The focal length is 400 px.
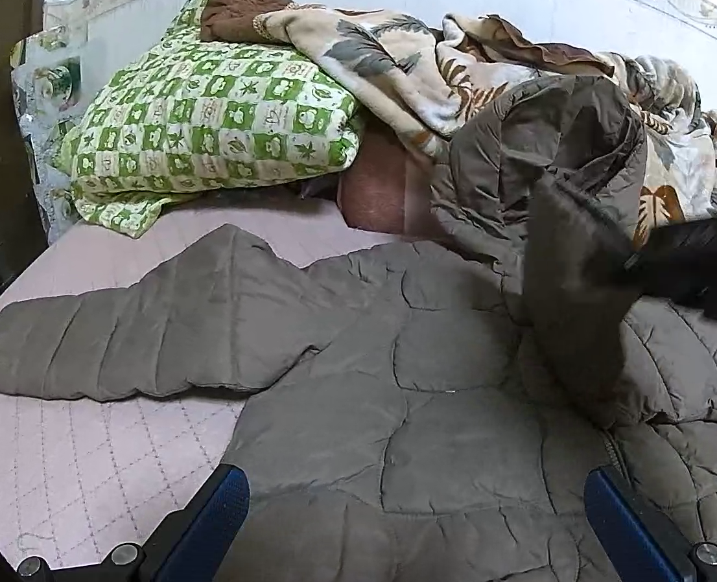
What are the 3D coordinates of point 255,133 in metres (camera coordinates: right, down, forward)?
(-0.131, -0.196, 0.459)

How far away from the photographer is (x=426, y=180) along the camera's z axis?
0.531 m

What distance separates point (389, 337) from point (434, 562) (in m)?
0.177

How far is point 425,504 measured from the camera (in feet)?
0.603

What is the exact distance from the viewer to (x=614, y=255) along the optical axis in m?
0.189

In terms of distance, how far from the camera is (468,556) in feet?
0.516

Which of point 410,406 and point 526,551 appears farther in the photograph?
point 410,406

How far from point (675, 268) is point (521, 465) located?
14.1 centimetres

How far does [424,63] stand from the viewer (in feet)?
1.640

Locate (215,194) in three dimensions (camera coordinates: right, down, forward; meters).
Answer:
(-0.233, -0.160, 0.608)

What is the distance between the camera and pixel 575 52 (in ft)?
1.710

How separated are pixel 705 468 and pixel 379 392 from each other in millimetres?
246

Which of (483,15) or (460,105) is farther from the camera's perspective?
(483,15)

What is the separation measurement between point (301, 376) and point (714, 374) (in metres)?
0.345

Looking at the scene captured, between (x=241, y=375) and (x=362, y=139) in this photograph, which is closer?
(x=241, y=375)

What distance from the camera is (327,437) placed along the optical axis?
0.220m

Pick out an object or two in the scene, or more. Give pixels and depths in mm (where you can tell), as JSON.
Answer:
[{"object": "green-and-white checked pillow", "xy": [213, 114], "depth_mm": 459}, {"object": "pale pink quilted bedspread", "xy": [32, 457]}, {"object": "leaf-print blanket", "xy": [395, 56]}]

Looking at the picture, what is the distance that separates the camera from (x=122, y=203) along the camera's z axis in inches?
22.16
